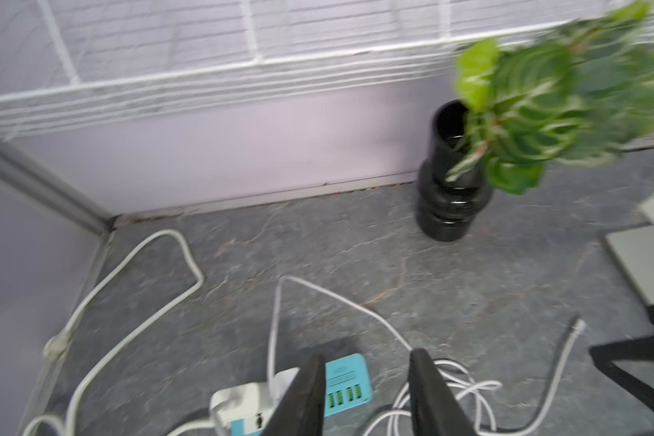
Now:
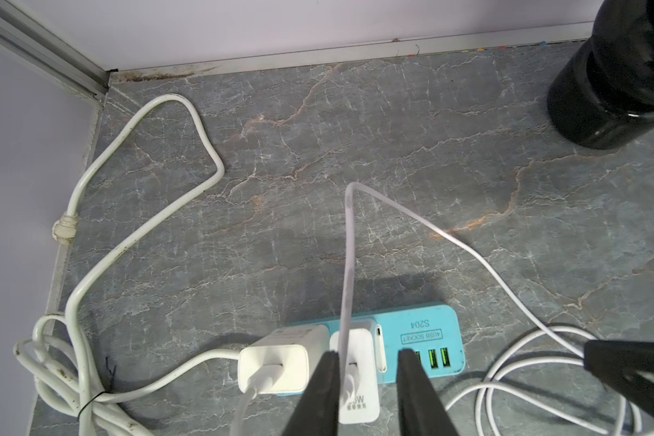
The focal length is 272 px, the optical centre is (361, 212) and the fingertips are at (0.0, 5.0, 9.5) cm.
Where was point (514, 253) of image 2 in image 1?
[405, 314]
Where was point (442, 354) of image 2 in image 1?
[356, 390]
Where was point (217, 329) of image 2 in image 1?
[188, 408]
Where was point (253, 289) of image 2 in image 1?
[220, 369]
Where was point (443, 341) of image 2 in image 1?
[356, 379]
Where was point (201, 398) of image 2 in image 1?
out of view
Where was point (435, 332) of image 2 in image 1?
[350, 373]
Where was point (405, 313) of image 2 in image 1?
[330, 363]
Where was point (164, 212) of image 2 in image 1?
[152, 317]
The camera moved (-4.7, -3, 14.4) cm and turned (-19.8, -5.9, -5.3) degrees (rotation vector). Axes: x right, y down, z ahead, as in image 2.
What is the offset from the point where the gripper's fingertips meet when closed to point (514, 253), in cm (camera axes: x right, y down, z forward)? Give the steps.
Match in image 1: (405, 314)
Lens distortion: small
With the camera's turn undone = (405, 314) rotated by (19.8, 5.9, 5.3) degrees = (426, 221)
Parallax in x = 426 - 514 = -88 px
Pixels from centre = 426 - 361 = 65 px
Depth = (focal length * move right - pixels from centre * move ahead) / parallax = (272 * (-4.7) - 65 * 14.4) / (-88) = (-1278.4 - 936) / (-88) = -2214.4 / (-88) = 25.2 cm
Right of the camera ≈ 14.2 cm
Down from the camera ≈ 3.6 cm
Offset = (right, down, depth) - fingertips = (14.2, 3.6, 25.2) - (0.0, 5.0, 9.5) = (14.2, -1.4, 15.7) cm
Would the fingertips close on that exact spot? no
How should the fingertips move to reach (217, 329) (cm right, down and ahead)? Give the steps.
Match in image 1: (188, 408)
Lens distortion: small, but non-square pixels can throw off triangulation
Depth by eye ≈ 27.1 cm
Right of the camera ≈ -14.4 cm
Down from the camera ≈ 11.0 cm
Offset = (right, down, depth) - fingertips = (-14.4, 11.0, 27.1) - (0.0, 5.0, 9.5) = (-14.4, 6.0, 17.6) cm
Would the fingertips close on that exact spot? no
